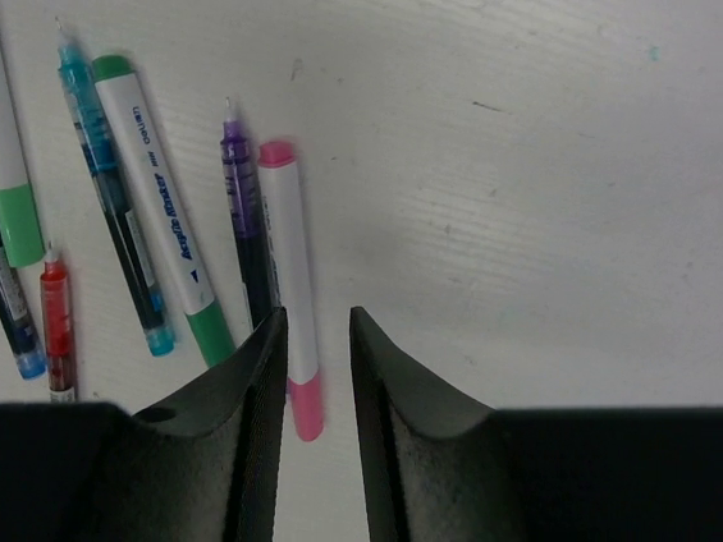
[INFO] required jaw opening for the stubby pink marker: 1.2 centimeters
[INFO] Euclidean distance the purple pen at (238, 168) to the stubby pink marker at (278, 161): 1.4 centimeters
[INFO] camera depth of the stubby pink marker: 16.8 centimeters
